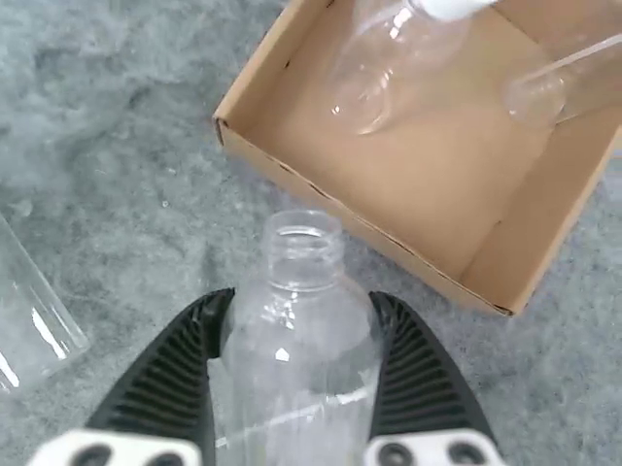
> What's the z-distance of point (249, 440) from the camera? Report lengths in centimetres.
12 centimetres or so.
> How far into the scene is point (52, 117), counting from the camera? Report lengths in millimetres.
Its depth is about 211 millimetres.
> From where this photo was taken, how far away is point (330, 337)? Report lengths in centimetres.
Around 12 centimetres.
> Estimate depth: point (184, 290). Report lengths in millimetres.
It's roughly 219 millimetres from the lens.
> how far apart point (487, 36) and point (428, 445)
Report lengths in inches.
I get 10 inches.
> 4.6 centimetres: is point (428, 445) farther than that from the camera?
Yep.
